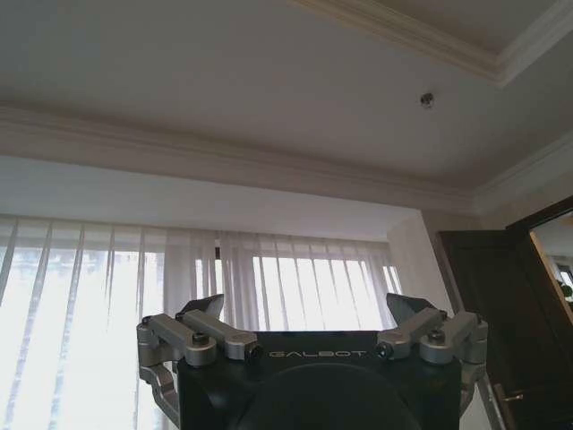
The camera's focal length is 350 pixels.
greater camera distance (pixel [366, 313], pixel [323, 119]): pixel [366, 313]
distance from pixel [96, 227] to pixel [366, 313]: 227 centimetres
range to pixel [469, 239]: 250 centimetres
